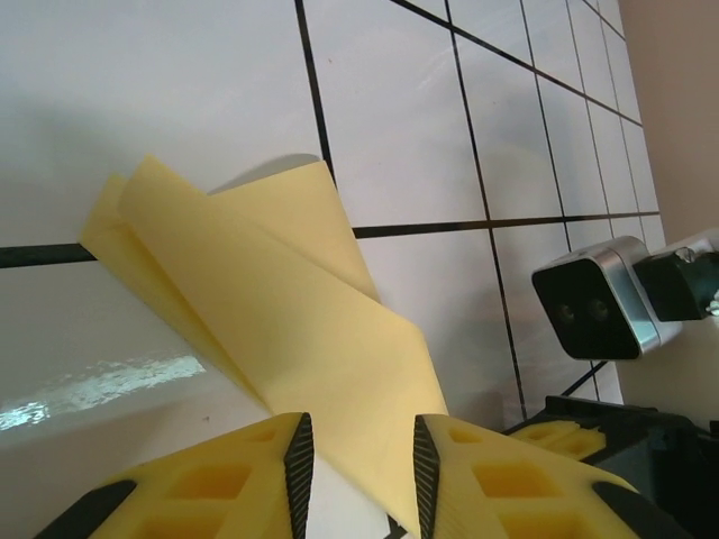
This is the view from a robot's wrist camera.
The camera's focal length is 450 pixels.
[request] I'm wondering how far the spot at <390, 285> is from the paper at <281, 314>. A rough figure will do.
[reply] 50 mm
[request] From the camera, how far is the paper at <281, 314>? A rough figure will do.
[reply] 124 mm
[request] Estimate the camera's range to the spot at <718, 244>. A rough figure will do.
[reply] 152 mm
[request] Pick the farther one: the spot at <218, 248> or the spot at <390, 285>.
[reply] the spot at <390, 285>
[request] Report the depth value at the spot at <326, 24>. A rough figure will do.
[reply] 156 mm
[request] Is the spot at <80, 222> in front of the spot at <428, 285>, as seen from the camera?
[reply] yes
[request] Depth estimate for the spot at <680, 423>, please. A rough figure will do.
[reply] 144 mm
